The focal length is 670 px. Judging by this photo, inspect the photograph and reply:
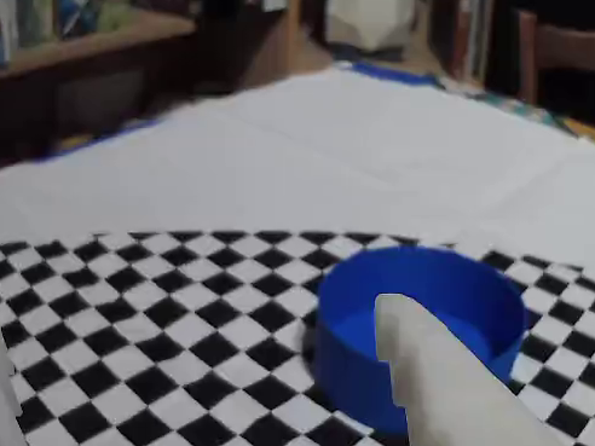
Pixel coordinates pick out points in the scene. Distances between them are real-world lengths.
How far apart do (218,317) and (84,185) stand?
0.19 meters

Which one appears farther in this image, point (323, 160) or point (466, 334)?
point (323, 160)

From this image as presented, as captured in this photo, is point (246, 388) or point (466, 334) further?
point (466, 334)

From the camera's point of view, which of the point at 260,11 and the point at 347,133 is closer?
the point at 347,133

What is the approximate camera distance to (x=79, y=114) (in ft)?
4.13

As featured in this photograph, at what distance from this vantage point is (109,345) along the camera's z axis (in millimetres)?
325

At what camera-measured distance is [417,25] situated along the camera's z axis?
4.759 ft

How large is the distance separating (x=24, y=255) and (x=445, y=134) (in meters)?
0.38

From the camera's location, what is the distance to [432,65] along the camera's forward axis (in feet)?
4.74

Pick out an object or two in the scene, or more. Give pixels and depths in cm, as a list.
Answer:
- box (357, 369): 27.4 cm
- chair (587, 50): 73.2 cm

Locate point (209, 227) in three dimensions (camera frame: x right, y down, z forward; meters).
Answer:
(-0.057, 0.003, 0.431)

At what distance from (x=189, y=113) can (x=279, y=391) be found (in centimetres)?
37.2

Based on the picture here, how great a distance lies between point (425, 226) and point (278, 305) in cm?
13.2

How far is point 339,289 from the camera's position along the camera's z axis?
1.102ft

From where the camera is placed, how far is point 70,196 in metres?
0.46

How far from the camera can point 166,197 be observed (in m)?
0.47

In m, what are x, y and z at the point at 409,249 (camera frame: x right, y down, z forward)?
(0.058, 0.014, 0.345)

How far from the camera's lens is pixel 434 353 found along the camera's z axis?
9.9cm
